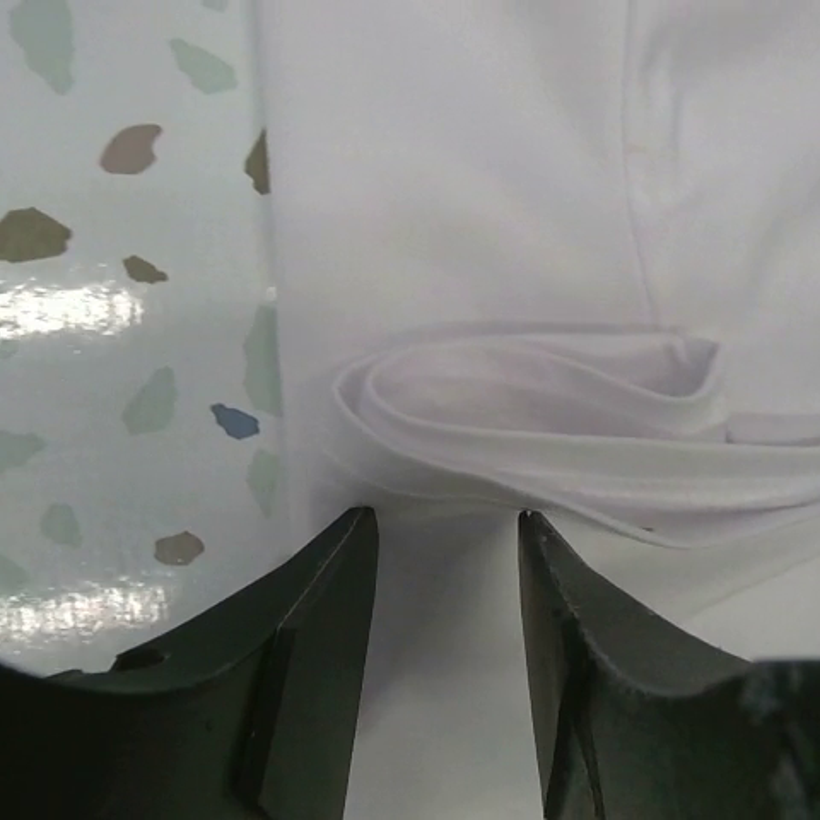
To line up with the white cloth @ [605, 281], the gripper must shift right.
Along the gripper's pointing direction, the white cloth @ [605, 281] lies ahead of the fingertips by 52 millimetres.
